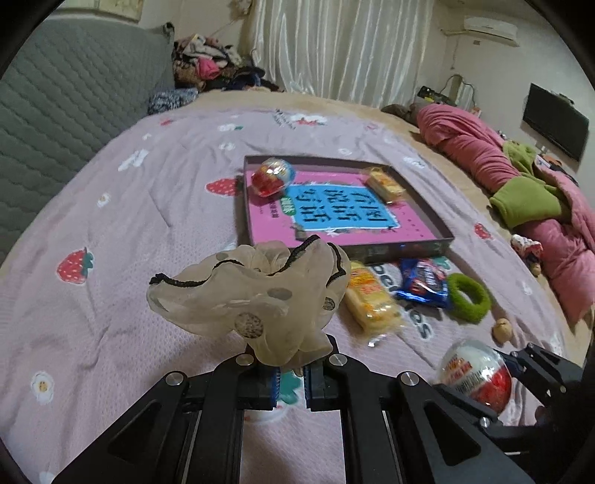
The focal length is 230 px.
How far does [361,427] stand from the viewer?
0.046 metres

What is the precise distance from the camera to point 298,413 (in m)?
0.143

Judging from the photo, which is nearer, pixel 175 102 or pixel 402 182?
pixel 402 182

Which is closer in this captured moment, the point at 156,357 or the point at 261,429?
the point at 261,429

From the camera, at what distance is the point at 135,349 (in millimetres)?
150

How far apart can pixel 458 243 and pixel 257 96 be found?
1218 mm

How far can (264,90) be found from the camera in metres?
1.471

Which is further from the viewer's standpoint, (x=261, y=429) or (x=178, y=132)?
(x=178, y=132)

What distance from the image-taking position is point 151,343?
158 mm

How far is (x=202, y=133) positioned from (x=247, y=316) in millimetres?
567

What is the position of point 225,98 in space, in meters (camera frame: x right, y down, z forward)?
(-0.369, -0.847, 0.988)

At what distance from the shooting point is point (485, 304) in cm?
20.9

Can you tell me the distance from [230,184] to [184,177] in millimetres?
88

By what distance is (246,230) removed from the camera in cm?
28.0

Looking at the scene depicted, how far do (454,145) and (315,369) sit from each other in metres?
1.026

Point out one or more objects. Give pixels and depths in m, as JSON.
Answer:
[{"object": "bedspread", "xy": [111, 231], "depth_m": 0.234}, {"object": "beige sheer scrunchie", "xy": [257, 298], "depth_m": 0.068}]

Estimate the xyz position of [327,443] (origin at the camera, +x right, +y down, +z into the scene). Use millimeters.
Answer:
(24, 138, 126)

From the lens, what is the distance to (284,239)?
279 mm
